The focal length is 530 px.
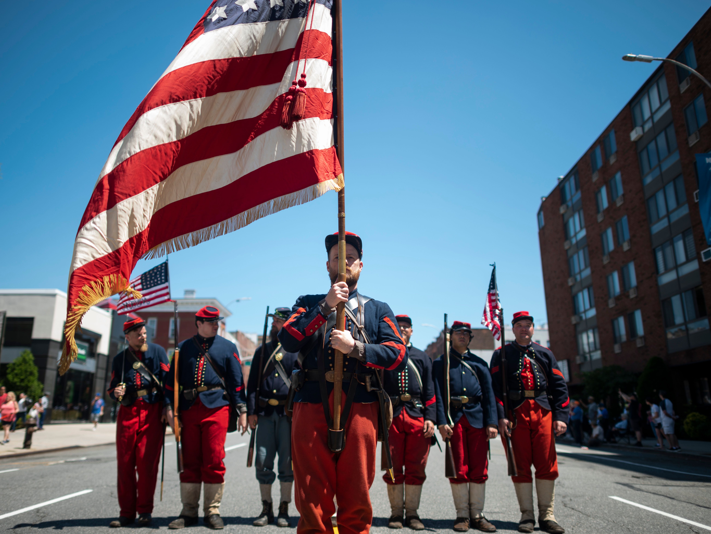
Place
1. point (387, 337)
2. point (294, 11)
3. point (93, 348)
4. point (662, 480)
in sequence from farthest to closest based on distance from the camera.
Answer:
point (93, 348), point (662, 480), point (294, 11), point (387, 337)

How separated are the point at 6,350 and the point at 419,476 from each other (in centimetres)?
3282

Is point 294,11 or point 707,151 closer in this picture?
point 294,11

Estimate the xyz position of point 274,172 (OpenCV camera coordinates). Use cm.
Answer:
(-59, -68, 386)

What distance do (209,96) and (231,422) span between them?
144 inches

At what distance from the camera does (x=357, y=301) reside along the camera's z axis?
3608mm

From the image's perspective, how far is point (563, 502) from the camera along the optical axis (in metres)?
6.87

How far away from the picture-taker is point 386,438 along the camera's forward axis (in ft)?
11.5

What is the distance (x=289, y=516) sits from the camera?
6144 mm

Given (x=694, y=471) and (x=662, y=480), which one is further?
(x=694, y=471)

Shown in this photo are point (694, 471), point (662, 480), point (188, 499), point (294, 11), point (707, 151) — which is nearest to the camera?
point (294, 11)

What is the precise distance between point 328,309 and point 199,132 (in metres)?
1.87

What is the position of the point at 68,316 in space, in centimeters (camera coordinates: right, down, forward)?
(-182, 31, 336)

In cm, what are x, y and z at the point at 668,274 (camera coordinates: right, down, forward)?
(1560, 36, 2695)

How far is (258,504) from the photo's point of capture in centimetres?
675

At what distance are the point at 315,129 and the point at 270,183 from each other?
1.67 ft

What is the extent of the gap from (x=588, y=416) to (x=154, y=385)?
874 inches

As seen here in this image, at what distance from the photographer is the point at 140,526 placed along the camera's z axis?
17.1 ft

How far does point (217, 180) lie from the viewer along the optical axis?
4064mm

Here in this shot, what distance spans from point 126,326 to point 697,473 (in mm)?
10858

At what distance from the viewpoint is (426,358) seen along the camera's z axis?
251 inches

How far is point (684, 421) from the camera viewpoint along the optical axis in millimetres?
22339
